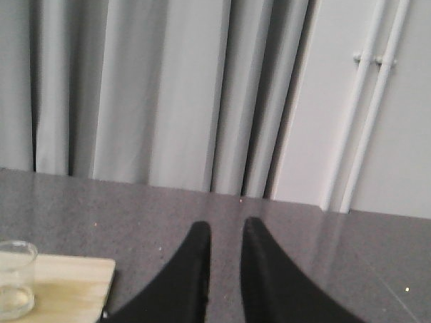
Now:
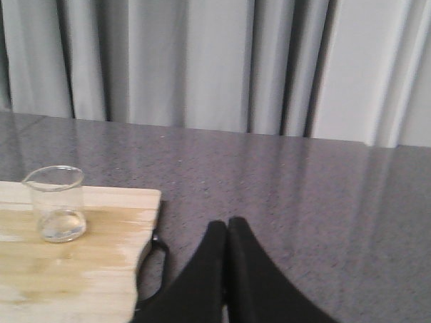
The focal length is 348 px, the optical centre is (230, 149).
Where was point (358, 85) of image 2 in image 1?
[314, 153]
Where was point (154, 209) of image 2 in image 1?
[106, 283]
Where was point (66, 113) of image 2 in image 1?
[27, 165]
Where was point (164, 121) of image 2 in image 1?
[128, 177]
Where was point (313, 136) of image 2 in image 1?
[272, 198]
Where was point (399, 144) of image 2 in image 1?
[350, 209]
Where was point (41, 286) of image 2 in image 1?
out of view
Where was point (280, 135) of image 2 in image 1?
[241, 195]
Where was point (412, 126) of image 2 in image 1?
[362, 193]
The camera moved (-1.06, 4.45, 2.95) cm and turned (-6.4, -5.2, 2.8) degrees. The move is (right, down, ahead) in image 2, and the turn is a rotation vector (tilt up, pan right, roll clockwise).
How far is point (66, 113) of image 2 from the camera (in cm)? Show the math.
In image 1: (27, 165)
Lens distortion: small
Without the rotation = (27, 165) rotated by (6.4, 5.2, -2.8) degrees = (67, 135)
Parallax in y = 135 - 113 = 22 px
Pixels from centre = 135 - 149 = -14 px
Depth = (focal length * move down - pixels from centre * move ahead) / parallax = (348 * 4.45 - (-14) * 2.95) / 22 = (1548.6 - (-41.3)) / 22 = 1589.9 / 22 = 72.3 cm
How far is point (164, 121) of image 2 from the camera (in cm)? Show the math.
In image 1: (128, 177)
Lens distortion: small
Without the rotation = (128, 177) rotated by (6.4, 5.2, -2.8) degrees = (162, 142)
Parallax in y = 142 - 121 = 21 px
Pixels from centre = 142 - 149 = -7 px
Depth = (focal length * move down - pixels from centre * move ahead) / parallax = (348 * 4.45 - (-7) * 2.95) / 21 = (1548.6 - (-20.65)) / 21 = 1569.25 / 21 = 74.7 cm
